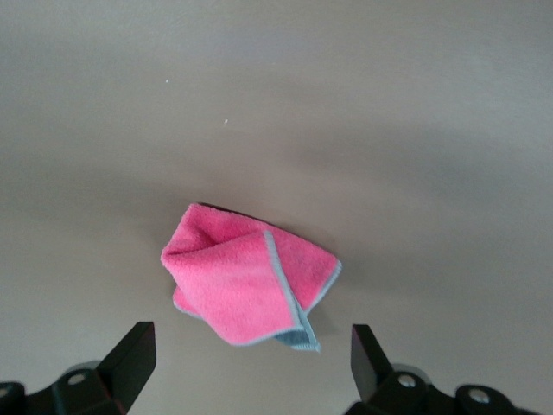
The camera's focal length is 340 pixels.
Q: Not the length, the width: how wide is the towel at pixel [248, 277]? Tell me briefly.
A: Edge to edge, the towel at pixel [248, 277] spans 13.4 cm.
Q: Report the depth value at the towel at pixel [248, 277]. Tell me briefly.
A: The camera sees the towel at pixel [248, 277] at a depth of 24.6 cm.
